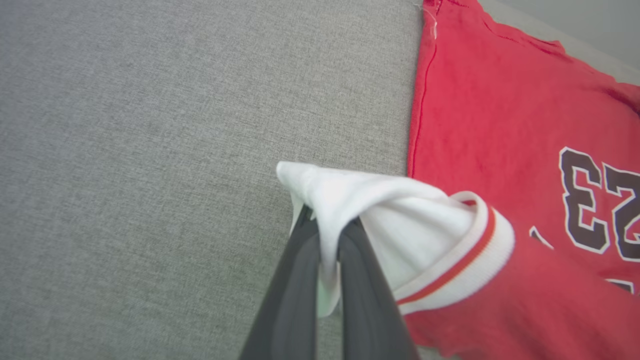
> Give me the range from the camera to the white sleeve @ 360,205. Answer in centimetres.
8.5 centimetres
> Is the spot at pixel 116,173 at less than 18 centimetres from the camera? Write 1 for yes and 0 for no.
1
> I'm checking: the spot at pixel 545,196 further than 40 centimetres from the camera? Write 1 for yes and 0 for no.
0
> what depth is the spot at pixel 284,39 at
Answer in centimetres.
18.5 centimetres
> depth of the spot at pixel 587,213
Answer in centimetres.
17.2 centimetres
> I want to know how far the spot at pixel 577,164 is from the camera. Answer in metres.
0.187 metres
